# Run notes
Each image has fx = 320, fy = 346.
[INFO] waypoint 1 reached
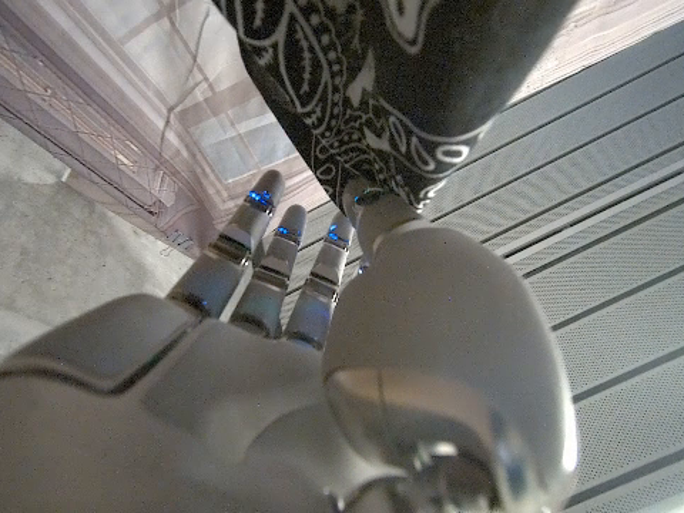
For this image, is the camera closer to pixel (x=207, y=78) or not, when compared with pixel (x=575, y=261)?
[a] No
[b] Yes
[b]
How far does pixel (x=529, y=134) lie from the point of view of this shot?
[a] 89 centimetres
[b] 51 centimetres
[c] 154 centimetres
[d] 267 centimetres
[c]
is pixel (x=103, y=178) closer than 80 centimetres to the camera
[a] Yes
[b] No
[a]
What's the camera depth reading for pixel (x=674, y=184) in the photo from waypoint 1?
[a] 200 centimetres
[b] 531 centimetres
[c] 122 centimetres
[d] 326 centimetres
[c]
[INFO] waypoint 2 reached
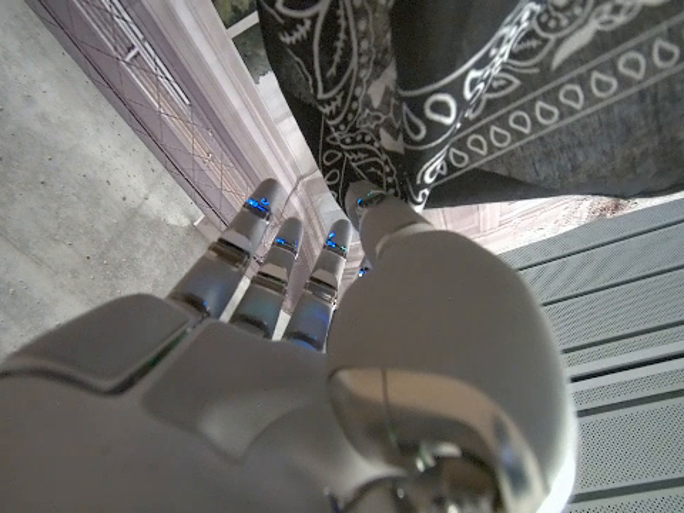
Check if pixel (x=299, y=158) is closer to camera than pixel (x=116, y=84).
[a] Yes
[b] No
[b]
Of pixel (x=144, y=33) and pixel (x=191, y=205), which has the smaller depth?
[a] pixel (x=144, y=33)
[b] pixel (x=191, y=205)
[a]
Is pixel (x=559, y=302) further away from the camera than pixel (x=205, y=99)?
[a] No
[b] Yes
[b]
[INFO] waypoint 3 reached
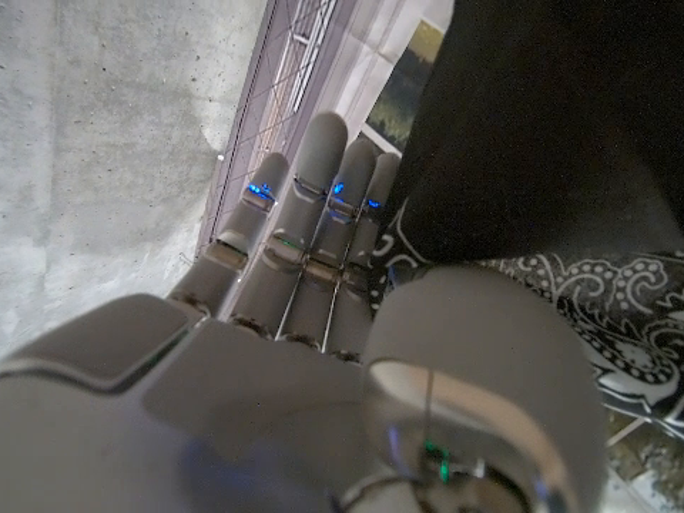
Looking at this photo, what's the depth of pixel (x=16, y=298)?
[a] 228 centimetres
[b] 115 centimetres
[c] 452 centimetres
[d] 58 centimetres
[d]
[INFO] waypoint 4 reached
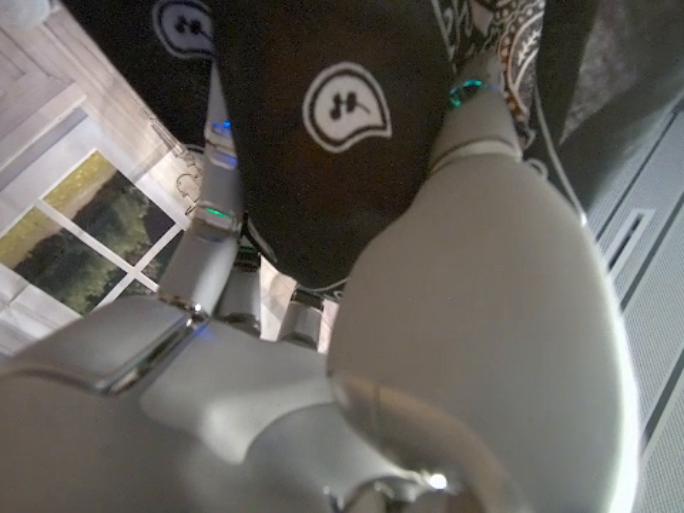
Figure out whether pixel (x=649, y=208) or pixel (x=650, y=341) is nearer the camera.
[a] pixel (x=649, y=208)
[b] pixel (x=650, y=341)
[b]
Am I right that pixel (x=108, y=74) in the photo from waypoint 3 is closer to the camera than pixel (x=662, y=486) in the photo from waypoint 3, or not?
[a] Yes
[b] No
[b]
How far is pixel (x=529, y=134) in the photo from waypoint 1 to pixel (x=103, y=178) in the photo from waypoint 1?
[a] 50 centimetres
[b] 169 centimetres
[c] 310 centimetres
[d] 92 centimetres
[b]
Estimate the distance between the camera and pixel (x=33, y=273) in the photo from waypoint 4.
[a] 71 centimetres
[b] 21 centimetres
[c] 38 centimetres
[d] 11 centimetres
[c]
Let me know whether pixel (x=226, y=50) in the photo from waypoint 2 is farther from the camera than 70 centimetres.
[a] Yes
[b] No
[b]
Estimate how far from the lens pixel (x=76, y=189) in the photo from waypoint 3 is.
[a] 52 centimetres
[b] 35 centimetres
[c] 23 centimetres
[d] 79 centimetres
[a]
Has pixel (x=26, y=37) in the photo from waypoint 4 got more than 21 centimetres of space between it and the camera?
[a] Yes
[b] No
[a]
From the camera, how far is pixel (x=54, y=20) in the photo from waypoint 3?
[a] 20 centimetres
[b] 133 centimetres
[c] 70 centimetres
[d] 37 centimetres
[d]
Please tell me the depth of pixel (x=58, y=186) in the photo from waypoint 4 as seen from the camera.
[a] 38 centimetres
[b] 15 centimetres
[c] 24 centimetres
[a]
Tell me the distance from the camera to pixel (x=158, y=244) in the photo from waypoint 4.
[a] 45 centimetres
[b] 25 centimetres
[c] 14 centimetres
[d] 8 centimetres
[a]
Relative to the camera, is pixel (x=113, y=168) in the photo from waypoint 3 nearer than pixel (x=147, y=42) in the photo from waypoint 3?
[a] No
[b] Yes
[a]
